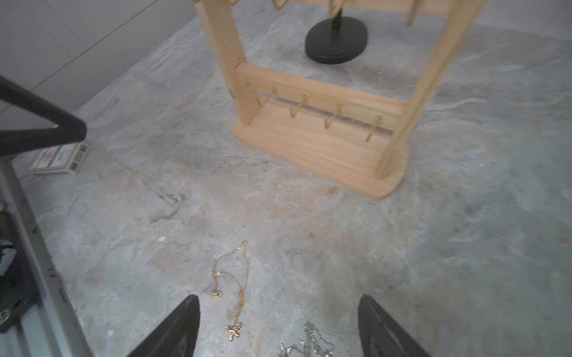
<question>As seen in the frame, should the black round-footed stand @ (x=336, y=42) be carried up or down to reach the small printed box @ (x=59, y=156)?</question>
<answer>Down</answer>
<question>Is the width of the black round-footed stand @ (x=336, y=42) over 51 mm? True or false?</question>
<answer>True</answer>
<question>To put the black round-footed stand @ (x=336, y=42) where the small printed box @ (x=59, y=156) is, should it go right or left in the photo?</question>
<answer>Left</answer>
